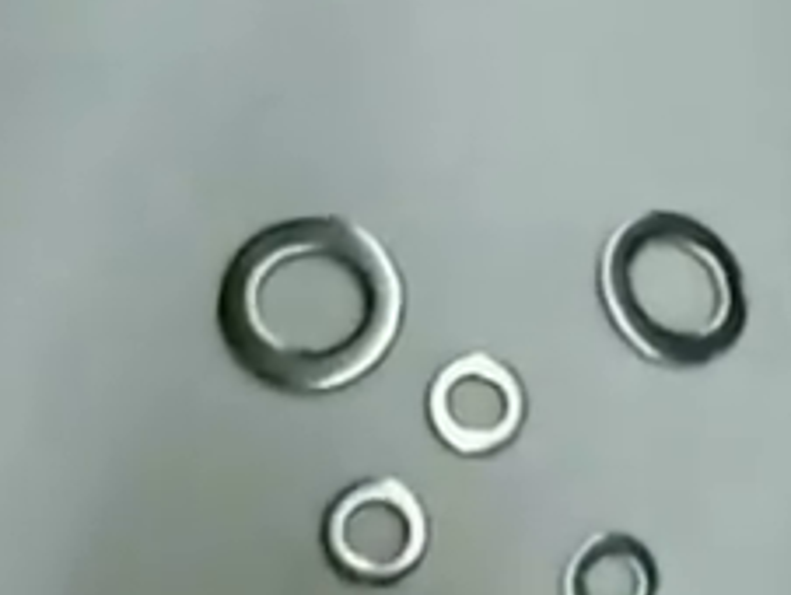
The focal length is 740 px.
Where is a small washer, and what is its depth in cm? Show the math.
Pixel: (474, 369)
Edge pixels: (476, 351), (476, 453)
Size in the image = 453 − 351 = 102 px
Real size ≈ 1.9 cm
Distance = focal length × real size / size in the image = 740 × 1.9 / 102 = 13.8 cm
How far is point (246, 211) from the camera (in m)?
0.15
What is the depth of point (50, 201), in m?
0.15
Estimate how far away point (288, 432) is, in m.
0.14
